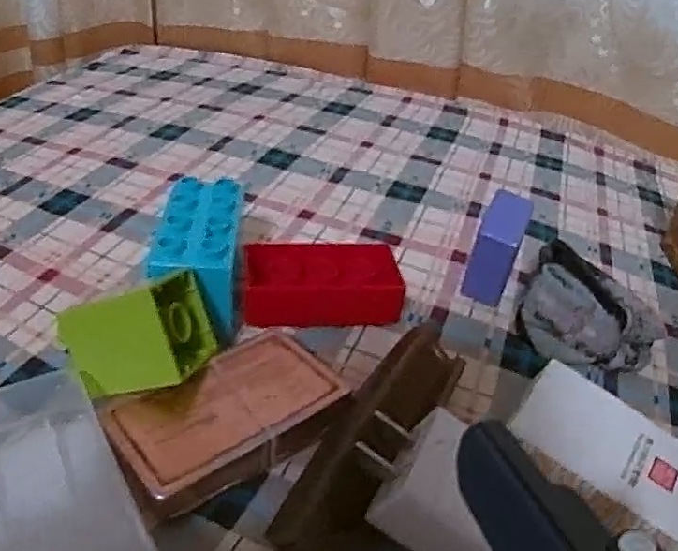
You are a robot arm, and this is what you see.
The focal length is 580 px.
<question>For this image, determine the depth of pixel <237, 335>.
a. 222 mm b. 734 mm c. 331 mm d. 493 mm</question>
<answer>a.</answer>
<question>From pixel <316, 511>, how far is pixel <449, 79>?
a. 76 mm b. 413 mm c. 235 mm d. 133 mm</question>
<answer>b.</answer>
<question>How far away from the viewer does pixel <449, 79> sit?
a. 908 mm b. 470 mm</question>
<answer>b.</answer>
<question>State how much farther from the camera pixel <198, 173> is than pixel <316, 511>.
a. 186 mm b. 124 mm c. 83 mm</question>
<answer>a.</answer>
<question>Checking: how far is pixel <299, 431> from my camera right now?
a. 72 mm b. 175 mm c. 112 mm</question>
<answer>b.</answer>
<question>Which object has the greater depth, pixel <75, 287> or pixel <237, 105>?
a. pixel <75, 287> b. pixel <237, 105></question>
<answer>b.</answer>
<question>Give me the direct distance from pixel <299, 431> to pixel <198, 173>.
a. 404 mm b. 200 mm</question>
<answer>b.</answer>
